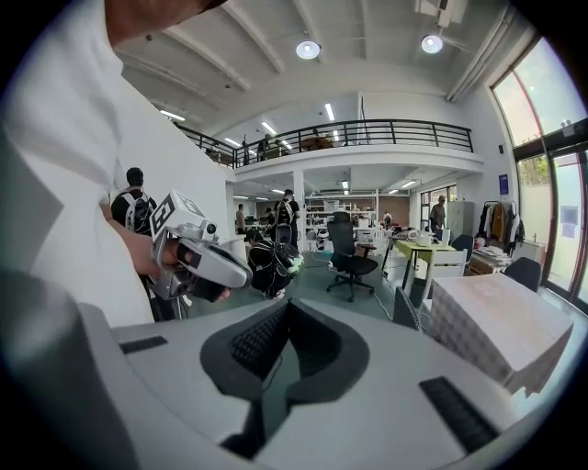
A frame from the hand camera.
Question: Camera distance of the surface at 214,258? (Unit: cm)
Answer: 14.4 cm from the camera.

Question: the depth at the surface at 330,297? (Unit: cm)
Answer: The camera is 178.3 cm from the surface at 330,297.

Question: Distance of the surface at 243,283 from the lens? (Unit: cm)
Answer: It's roughly 14.4 cm from the lens.

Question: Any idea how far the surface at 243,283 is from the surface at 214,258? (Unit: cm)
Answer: Roughly 4.3 cm in a straight line.

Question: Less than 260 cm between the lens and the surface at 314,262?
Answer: Nope

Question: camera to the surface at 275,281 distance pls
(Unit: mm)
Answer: Close to 1476 mm.

